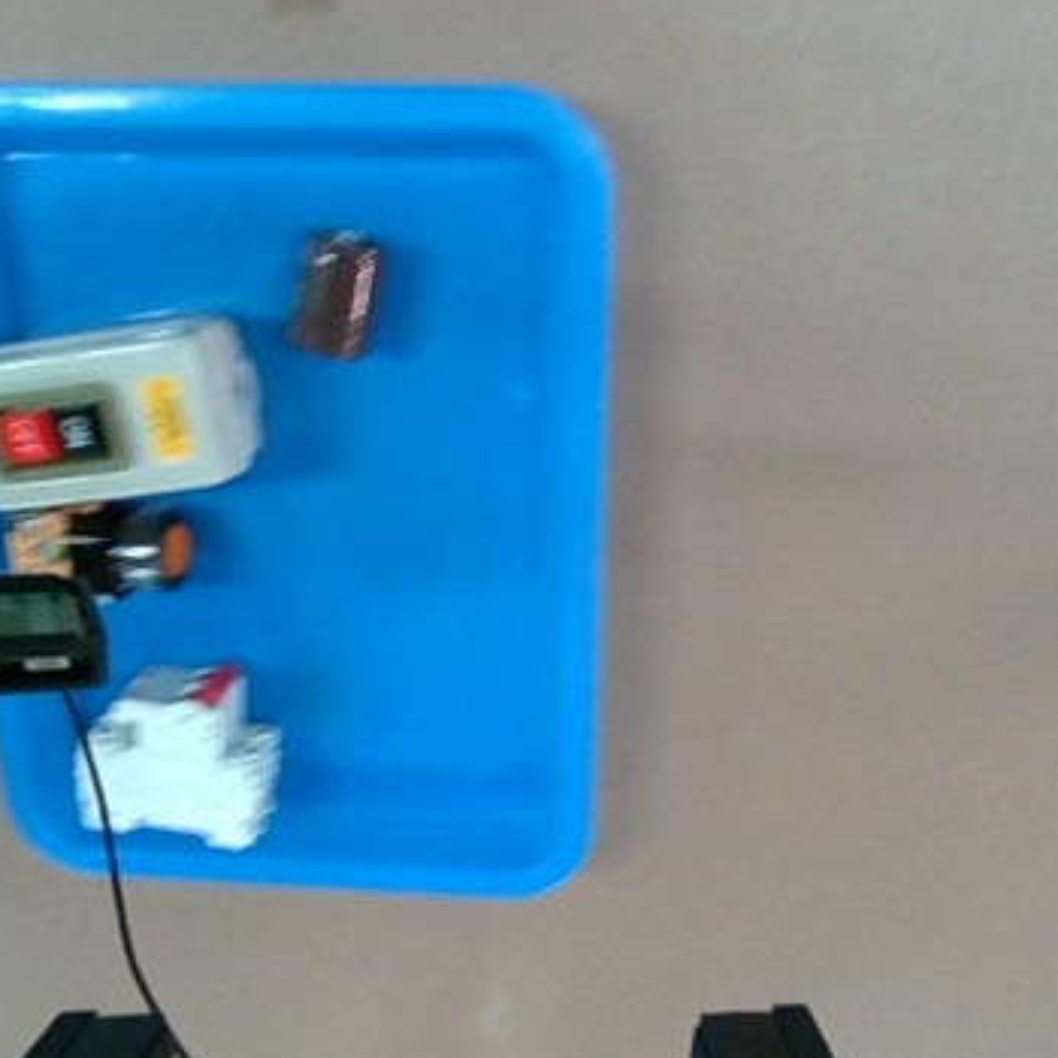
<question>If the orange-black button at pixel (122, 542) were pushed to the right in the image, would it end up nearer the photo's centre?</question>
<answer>yes</answer>
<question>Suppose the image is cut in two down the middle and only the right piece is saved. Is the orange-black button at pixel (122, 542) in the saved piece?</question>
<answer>no</answer>
